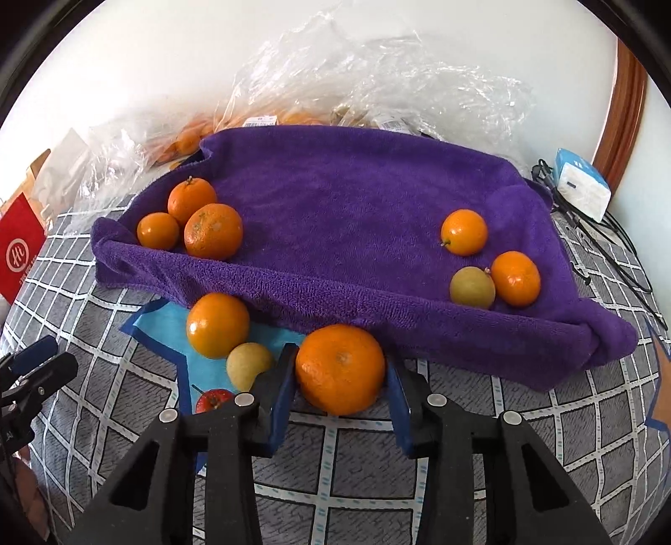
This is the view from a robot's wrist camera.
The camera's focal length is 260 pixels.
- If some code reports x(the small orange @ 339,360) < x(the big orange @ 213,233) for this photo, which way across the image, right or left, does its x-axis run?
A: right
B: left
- B
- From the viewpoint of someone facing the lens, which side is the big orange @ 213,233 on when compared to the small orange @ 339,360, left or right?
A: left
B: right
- B
